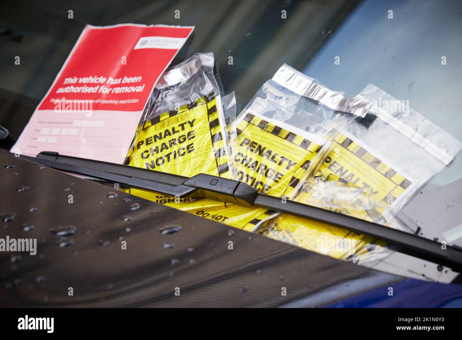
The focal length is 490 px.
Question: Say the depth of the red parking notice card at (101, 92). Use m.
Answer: 0.579 m

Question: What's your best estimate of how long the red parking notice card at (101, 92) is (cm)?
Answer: 21.7 cm

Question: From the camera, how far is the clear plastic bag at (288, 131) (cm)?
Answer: 49.2 cm

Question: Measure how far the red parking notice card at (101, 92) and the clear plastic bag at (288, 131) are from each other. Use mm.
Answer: 235 mm

